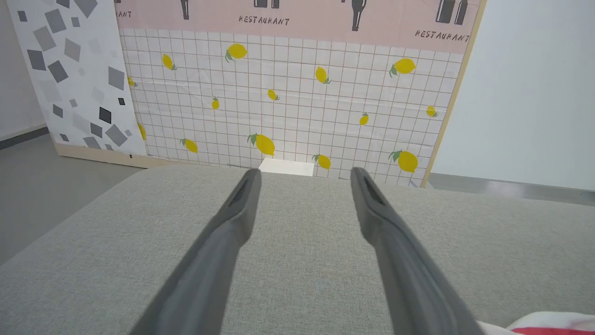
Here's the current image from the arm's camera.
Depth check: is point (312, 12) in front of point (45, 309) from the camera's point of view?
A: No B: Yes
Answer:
A
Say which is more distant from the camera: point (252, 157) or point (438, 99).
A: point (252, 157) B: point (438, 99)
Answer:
A
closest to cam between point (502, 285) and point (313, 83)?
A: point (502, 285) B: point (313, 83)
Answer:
A
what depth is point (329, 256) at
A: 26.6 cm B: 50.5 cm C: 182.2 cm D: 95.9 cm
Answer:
A
